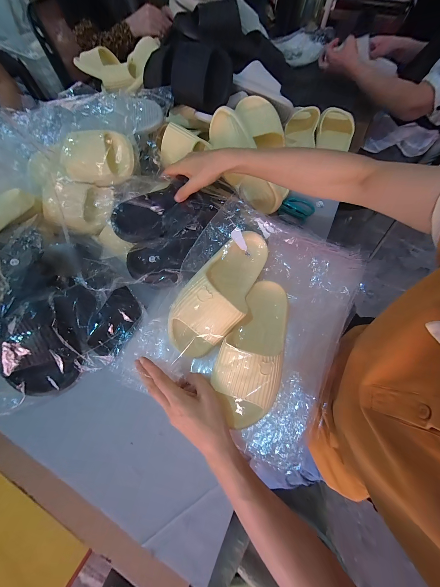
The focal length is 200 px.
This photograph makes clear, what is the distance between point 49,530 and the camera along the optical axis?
0.971ft

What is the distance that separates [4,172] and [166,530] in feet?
2.958

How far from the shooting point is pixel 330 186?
13.06 inches

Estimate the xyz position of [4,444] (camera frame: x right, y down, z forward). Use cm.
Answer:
(-34.8, 24.3, 32.6)

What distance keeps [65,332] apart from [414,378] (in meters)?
0.476

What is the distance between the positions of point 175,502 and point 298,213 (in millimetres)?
605

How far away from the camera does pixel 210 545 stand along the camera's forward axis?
26.7 centimetres

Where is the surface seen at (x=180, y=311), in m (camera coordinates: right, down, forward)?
(-0.063, 0.028, 0.317)

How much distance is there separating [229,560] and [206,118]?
1021 millimetres

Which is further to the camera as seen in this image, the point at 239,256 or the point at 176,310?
the point at 239,256

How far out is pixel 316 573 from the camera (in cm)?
22.1

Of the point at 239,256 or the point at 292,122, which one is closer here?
the point at 239,256

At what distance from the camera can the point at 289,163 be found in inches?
12.68

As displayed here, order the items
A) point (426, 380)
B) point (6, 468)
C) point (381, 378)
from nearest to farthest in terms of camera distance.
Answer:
1. point (426, 380)
2. point (381, 378)
3. point (6, 468)

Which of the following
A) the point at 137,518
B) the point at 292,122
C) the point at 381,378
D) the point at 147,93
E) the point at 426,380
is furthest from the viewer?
the point at 292,122

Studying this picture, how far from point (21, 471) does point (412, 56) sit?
1730mm

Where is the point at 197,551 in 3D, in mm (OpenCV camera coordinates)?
(-30, 342, 267)

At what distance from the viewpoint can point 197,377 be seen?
1.022 feet

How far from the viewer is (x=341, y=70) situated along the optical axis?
2.447ft

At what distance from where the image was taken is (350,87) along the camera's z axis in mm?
755

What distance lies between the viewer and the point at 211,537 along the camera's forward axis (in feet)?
0.886

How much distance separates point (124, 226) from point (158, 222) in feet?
0.216

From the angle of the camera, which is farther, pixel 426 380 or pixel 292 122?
pixel 292 122
